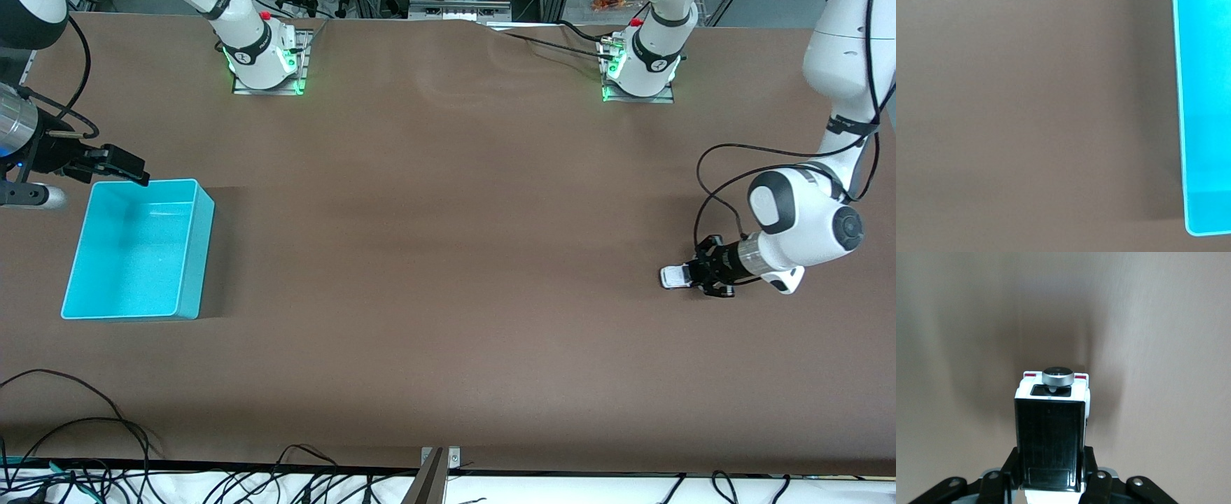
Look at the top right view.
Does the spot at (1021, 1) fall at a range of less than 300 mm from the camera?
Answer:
no
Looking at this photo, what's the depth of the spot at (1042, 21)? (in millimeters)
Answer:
533
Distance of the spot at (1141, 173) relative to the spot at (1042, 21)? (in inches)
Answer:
9.7
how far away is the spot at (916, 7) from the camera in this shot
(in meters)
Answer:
0.555
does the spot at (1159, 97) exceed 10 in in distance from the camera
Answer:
yes
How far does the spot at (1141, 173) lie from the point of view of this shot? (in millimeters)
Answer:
563
